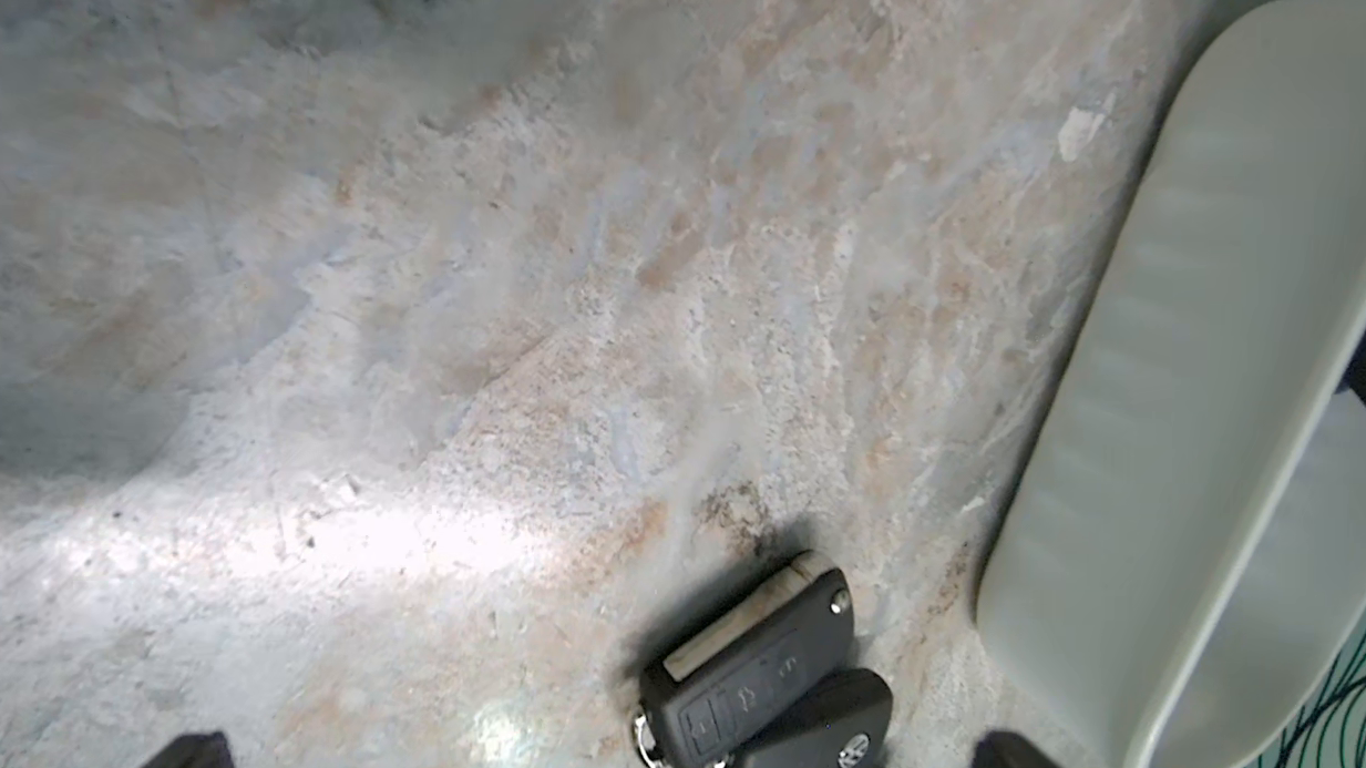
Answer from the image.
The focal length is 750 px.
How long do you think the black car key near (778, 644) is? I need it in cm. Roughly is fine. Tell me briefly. Judging from the image, the black car key near (778, 644) is about 7 cm long.
